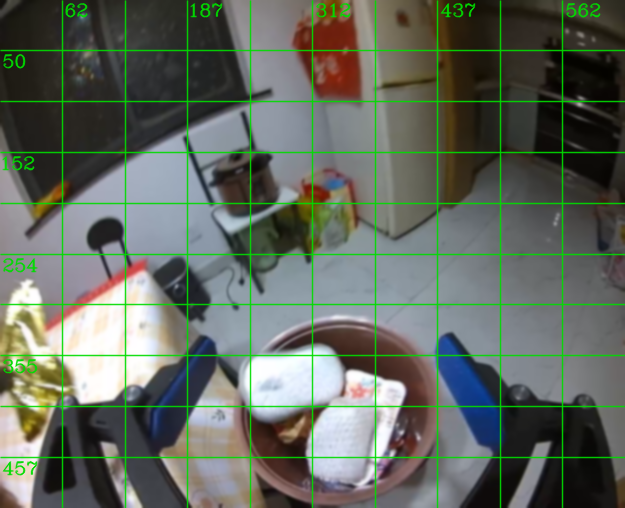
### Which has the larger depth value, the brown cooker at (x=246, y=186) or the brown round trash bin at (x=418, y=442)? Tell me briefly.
The brown cooker is the more distant one.

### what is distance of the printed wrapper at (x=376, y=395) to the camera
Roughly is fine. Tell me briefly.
Close to 34cm.

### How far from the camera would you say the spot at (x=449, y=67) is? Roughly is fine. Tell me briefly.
106cm or so.

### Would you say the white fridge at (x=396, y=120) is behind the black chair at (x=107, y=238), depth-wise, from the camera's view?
Yes

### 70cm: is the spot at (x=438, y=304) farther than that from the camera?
Yes

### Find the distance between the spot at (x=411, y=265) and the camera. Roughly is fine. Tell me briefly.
It's about 137cm away.

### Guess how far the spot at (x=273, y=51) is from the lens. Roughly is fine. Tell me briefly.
The depth is 121cm.

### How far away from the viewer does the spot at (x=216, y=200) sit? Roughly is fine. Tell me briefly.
Its depth is about 148cm.

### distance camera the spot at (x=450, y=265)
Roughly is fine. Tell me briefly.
About 130cm.

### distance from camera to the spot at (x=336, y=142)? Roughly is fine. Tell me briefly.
Maybe 152cm.

